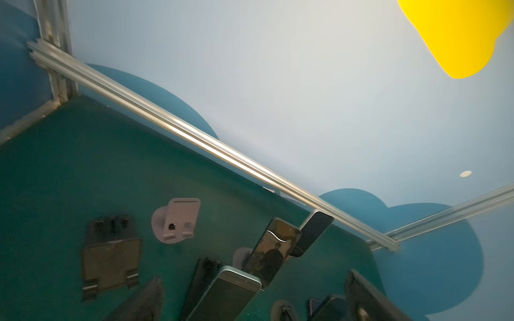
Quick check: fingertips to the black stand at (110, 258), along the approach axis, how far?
11.8 cm

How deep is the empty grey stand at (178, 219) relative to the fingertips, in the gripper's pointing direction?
20.9 cm

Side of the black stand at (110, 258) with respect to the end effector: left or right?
Left

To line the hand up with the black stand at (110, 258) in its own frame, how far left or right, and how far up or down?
Left by 19.7 cm and down by 11.8 cm

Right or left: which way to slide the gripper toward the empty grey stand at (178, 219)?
Left

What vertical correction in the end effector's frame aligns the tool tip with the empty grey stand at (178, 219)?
Down by 13.0 cm

